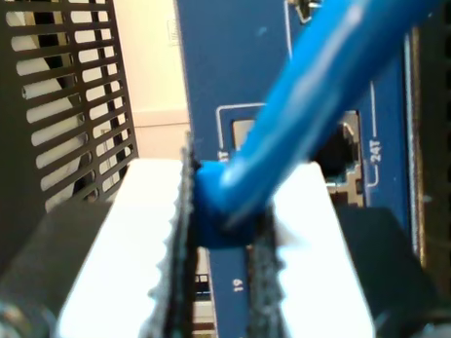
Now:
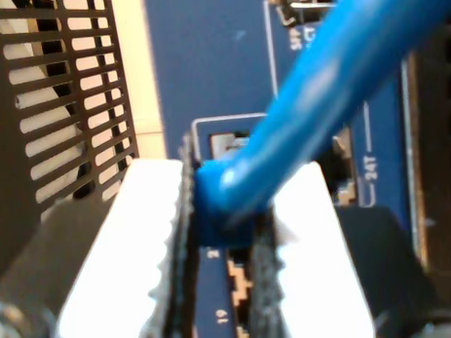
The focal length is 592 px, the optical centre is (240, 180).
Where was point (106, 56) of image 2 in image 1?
[106, 48]
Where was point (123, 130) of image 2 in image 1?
[122, 121]
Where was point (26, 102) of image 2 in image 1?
[32, 93]
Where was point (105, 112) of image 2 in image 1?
[105, 104]
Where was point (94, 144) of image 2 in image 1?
[95, 135]
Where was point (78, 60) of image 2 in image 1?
[80, 53]
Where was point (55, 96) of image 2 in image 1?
[58, 88]
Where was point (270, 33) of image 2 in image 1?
[289, 30]
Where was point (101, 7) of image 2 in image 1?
[102, 0]
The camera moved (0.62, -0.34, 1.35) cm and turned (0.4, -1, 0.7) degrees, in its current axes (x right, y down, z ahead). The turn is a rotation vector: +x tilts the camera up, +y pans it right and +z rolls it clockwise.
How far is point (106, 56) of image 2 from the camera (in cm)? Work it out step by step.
In image 1: (106, 48)
Lens distortion: small
Corrected for the turn = (106, 48) rotated by (-0.4, 1, -0.7) degrees = (115, 54)
Parallax in x = 115 - 106 = 9 px, too small to triangulate
Depth by eye ~ 56.9 cm
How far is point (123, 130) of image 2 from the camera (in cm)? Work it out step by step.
In image 1: (122, 121)
Lens distortion: small
Corrected for the turn = (122, 121) rotated by (-0.4, 1, -0.7) degrees = (132, 127)
Parallax in x = 132 - 123 = 9 px, too small to triangulate
Depth by eye ~ 58.3 cm
